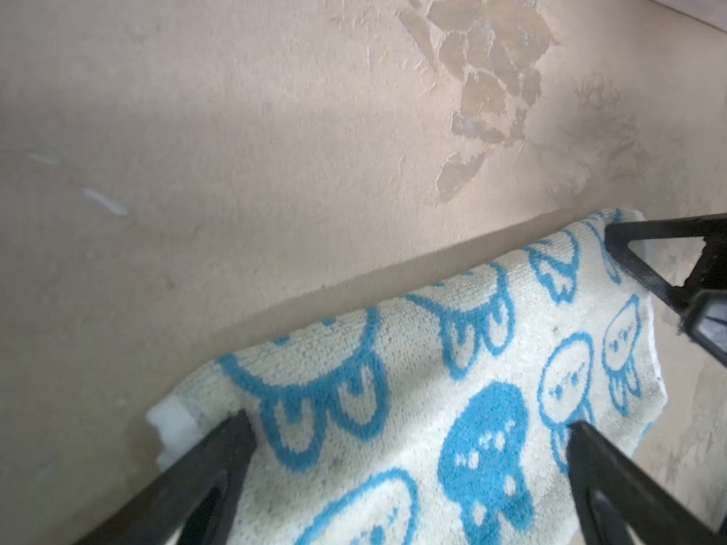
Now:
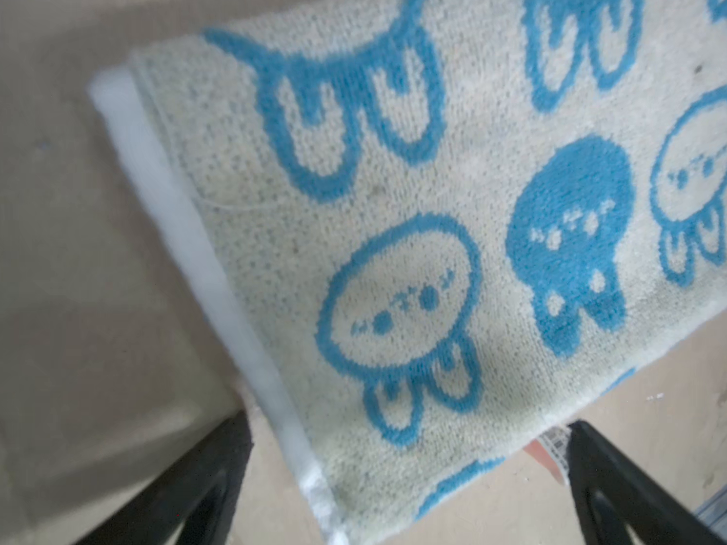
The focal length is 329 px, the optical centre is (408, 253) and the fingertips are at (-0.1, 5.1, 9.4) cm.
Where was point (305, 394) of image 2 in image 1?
out of view
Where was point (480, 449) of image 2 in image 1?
out of view
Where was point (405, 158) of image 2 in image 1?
[358, 436]
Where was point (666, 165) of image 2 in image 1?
[546, 387]
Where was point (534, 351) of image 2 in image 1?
out of view
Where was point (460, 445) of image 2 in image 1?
out of view
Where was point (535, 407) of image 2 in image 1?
out of view
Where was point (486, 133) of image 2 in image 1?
[420, 405]
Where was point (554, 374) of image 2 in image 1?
out of view
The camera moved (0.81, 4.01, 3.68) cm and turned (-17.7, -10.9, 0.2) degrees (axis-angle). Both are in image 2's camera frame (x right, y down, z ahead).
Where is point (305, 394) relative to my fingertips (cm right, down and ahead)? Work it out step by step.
Same point in image 1: out of view, so can't triangulate
Depth by eye ≈ 9.3 cm
Right of the camera ≈ -2.9 cm
Down from the camera ≈ 3.7 cm
Offset = (right, down, depth) − fingertips = (-2.9, 3.7, 9.3) − (-0.1, 5.1, 9.4) = (-2.8, -1.4, -0.1) cm
Between the fingers? maybe
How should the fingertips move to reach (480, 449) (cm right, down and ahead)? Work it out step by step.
Same point in image 1: out of view, so can't triangulate
Depth by eye ≈ 11.1 cm
Right of the camera ≈ 2.5 cm
Down from the camera ≈ 6.2 cm
Offset = (right, down, depth) − fingertips = (2.5, 6.2, 11.1) − (-0.1, 5.1, 9.4) = (2.6, 1.1, 1.7) cm
Between the fingers? maybe
